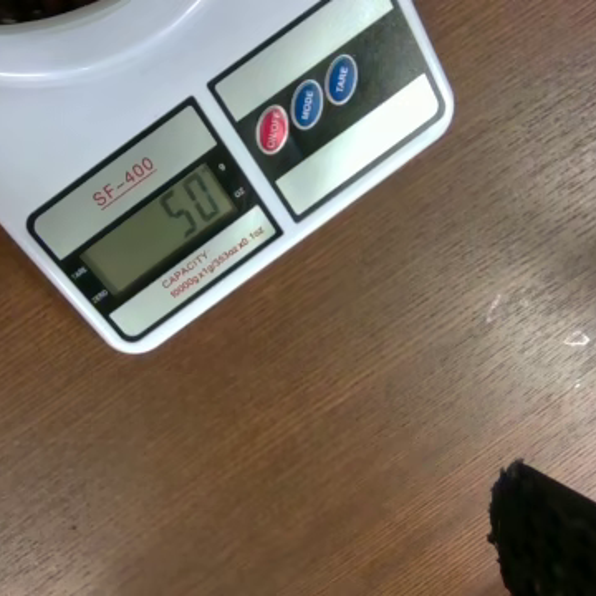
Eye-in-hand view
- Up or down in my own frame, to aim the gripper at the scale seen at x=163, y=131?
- In the gripper's frame, the vertical direction toward the scale seen at x=163, y=131 is up.
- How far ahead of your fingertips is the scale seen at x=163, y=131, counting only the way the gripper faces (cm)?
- The forward distance from the fingertips along the approach axis to the scale seen at x=163, y=131 is 10.9 cm.
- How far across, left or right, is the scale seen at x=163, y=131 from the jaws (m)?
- The side offset from the fingertips to the scale seen at x=163, y=131 works out to 0.028 m left.
